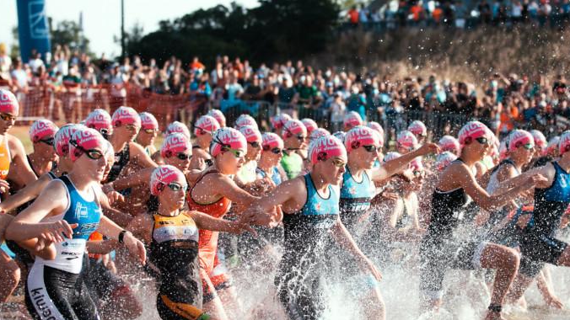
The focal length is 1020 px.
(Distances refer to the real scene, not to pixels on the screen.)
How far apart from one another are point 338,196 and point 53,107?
53.2 feet

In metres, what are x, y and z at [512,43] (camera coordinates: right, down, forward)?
(8.53, -4.38, 38.05)

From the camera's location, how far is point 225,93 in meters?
22.8

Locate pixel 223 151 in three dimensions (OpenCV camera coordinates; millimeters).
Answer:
(-459, -66, 7599)

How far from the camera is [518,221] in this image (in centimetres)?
979

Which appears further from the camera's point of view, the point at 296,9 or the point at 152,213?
the point at 296,9

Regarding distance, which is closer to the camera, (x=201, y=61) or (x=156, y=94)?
(x=156, y=94)

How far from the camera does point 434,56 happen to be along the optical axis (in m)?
43.0

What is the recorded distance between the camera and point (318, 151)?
7.30 m

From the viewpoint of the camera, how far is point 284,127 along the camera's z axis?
11.2 meters

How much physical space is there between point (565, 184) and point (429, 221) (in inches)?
51.0

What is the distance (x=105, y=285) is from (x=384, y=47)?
35561 mm

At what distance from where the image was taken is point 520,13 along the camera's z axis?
34.8m

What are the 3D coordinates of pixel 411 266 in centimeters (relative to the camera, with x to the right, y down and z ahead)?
(123, 104, 995)

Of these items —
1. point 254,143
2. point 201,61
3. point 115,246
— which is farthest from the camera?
point 201,61

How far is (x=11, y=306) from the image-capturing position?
9027 mm

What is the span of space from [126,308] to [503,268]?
3537mm

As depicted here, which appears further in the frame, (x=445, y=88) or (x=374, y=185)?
(x=445, y=88)

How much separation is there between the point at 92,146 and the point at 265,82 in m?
16.9

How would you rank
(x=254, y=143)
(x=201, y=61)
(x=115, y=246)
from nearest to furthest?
(x=115, y=246), (x=254, y=143), (x=201, y=61)

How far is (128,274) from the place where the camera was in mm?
8444

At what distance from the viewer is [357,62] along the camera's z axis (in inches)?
1709

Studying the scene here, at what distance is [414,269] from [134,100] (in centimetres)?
1415
